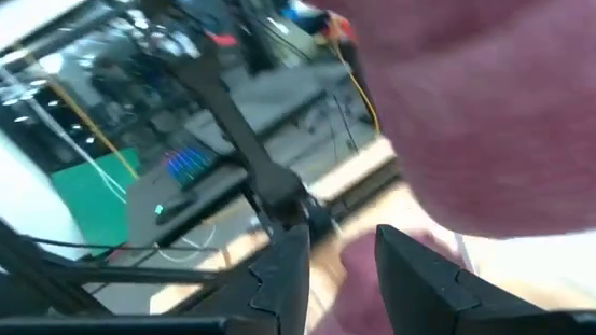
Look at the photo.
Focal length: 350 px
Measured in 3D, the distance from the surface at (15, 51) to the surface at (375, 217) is 3.90 metres.
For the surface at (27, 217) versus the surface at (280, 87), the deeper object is the surface at (27, 217).
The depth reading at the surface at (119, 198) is 3.42 metres.
